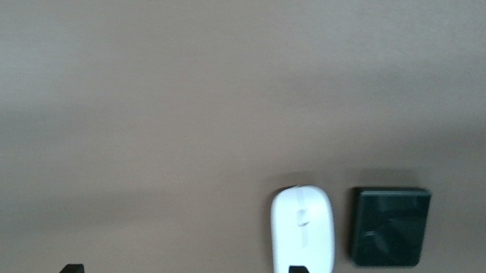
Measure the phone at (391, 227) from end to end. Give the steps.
Actual size ≈ 7.8 cm
Opposite edges: (350, 227), (425, 227)
Apparent size = 425 - 350 = 75 px
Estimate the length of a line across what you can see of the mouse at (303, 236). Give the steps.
Actual size ≈ 6.1 cm
Opposite edges: (271, 239), (334, 235)
Apparent size = sqrt((334 - 271)^2 + (239 - 235)^2) = 63 px
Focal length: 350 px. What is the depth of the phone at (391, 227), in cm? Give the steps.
Distance = focal length * actual size / apparent size = 350 * 7.8 / 75 = 36.4 cm
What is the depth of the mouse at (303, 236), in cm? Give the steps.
Distance = focal length * actual size / apparent size = 350 * 6.1 / 63 = 33.9 cm
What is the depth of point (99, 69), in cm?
31.6
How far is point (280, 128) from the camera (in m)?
0.333
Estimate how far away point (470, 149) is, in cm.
34.3
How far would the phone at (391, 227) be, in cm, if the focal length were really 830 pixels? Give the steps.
Distance = focal length * actual size / apparent size = 830 * 7.8 / 75 = 86.3 cm
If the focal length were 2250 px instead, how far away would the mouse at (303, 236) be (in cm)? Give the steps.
Distance = focal length * actual size / apparent size = 2250 * 6.1 / 63 = 217.9 cm
